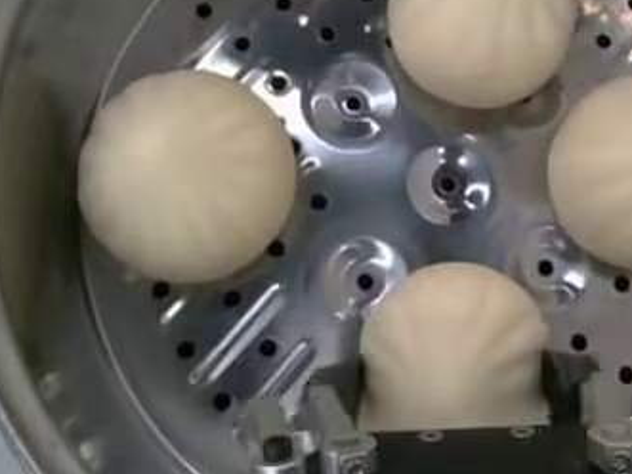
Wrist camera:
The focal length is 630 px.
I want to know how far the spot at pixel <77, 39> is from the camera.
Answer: 23.5 cm
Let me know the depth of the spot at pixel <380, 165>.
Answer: 24.4 cm
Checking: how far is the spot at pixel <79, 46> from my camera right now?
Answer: 23.7 cm
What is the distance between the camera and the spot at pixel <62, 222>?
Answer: 23.7 cm
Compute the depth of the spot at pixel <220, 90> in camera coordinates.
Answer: 23.0 cm
